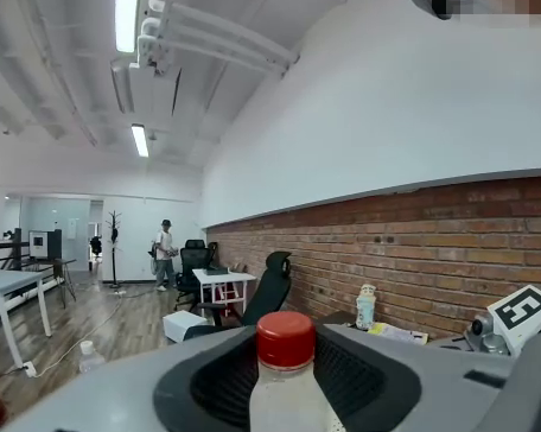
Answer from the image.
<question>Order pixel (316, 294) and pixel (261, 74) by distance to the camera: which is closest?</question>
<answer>pixel (316, 294)</answer>
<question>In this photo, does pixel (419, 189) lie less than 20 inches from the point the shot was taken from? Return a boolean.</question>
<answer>False</answer>
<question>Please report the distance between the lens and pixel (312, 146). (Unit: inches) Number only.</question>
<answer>45.1</answer>
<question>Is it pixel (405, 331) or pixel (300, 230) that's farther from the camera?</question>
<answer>pixel (300, 230)</answer>
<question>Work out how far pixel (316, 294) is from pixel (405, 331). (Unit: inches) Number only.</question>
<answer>25.3</answer>
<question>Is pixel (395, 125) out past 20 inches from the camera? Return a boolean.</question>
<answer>True</answer>
